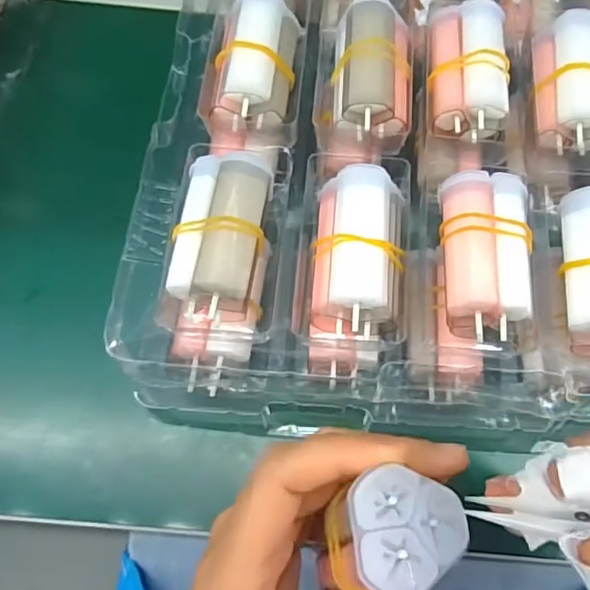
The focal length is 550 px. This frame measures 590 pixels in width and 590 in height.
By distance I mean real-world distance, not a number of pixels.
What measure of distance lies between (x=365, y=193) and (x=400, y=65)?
0.080 m

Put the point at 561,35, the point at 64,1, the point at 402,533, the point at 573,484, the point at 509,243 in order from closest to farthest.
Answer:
the point at 573,484, the point at 402,533, the point at 509,243, the point at 561,35, the point at 64,1

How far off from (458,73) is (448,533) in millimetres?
193

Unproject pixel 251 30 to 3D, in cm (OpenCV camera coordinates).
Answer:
(-1.9, -12.4, 25.3)

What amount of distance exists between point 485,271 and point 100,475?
0.190m

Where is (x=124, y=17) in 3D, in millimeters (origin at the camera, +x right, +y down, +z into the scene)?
(-114, -189, 377)

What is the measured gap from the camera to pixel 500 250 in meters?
0.209

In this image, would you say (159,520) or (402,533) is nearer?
(402,533)

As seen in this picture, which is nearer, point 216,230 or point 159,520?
point 216,230

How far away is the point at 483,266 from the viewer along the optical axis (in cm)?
20.7

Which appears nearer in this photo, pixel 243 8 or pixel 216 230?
pixel 216 230

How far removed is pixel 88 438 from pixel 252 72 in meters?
0.182

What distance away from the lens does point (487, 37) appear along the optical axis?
0.249 m

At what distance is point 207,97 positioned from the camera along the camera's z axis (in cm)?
25.9

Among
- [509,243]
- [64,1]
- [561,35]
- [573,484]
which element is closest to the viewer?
[573,484]

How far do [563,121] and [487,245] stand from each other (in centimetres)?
8.3

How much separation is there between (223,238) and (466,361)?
0.117 metres

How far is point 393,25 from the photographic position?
25.5 cm

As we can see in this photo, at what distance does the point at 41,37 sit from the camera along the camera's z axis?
0.343m

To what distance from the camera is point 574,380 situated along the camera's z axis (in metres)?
0.236

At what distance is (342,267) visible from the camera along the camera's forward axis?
21.5 centimetres

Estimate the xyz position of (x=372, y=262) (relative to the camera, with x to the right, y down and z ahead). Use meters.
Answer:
(0.031, -0.013, 0.212)

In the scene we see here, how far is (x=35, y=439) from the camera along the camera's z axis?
0.864ft
